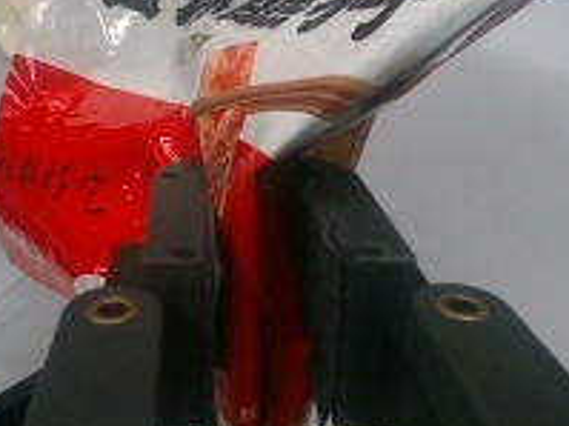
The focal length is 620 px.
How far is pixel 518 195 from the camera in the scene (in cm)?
24.2

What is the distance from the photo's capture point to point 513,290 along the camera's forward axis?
0.217 meters

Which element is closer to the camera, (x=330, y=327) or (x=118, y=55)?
(x=330, y=327)

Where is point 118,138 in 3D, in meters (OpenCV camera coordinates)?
(-0.034, -0.015, 0.122)

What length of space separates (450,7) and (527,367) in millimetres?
43

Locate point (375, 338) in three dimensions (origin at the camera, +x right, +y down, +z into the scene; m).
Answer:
(0.011, 0.015, 0.078)

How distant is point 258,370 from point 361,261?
0.90 inches

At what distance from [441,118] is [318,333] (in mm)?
208

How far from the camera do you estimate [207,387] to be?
0.254ft

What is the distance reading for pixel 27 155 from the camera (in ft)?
0.437

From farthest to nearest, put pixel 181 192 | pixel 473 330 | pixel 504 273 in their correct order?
pixel 504 273, pixel 181 192, pixel 473 330

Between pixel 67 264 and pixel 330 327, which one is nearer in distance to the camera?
pixel 330 327

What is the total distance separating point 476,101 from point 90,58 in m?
0.183

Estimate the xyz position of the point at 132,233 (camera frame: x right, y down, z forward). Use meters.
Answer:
(-0.026, 0.003, 0.105)

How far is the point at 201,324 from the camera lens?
2.95 inches

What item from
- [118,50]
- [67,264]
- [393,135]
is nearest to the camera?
[67,264]

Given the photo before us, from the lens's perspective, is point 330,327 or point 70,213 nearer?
point 330,327

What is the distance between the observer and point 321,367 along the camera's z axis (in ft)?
0.271

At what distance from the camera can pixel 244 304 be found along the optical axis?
8.6 centimetres

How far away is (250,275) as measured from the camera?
86mm

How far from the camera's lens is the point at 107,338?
6.3 cm
